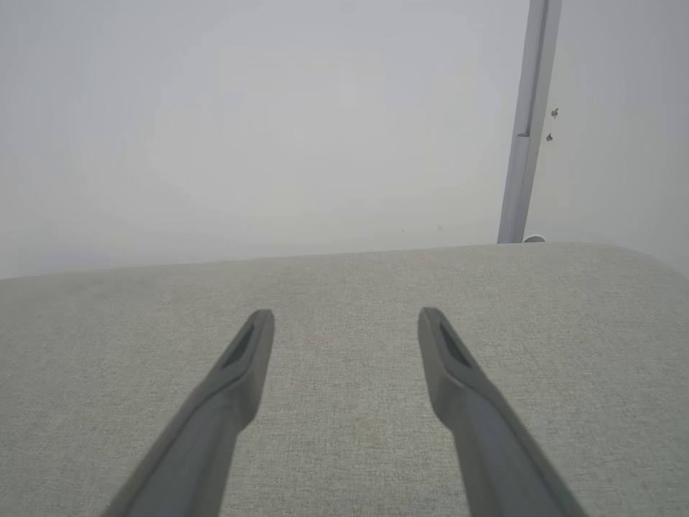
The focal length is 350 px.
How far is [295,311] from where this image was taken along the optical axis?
360mm

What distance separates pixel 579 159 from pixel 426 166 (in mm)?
268

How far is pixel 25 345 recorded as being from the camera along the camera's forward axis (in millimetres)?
353

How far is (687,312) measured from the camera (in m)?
0.32

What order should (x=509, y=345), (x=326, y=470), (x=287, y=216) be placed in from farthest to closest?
1. (x=287, y=216)
2. (x=509, y=345)
3. (x=326, y=470)

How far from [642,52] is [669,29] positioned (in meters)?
0.05

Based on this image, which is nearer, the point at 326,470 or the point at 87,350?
the point at 326,470

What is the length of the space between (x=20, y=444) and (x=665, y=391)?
475mm

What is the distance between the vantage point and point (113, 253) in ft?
2.19

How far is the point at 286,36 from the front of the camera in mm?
506

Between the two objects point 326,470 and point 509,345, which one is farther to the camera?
point 509,345

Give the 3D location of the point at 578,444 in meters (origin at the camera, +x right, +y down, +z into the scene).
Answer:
(0.146, 0.116, 0.220)

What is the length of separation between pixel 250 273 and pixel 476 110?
1.395ft

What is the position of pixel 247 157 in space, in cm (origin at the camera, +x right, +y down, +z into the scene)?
(-16.0, -16.8, 58.8)

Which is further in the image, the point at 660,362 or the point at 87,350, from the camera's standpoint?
the point at 87,350

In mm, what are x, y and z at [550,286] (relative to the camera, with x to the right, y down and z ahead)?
(209, 28, 364)

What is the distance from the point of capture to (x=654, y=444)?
21.6cm

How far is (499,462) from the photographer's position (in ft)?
0.21

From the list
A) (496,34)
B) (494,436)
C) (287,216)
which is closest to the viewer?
(494,436)

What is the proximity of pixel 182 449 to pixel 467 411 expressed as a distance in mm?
58

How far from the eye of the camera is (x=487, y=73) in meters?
0.53

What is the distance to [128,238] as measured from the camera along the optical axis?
0.65 meters

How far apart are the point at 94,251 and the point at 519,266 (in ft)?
2.38
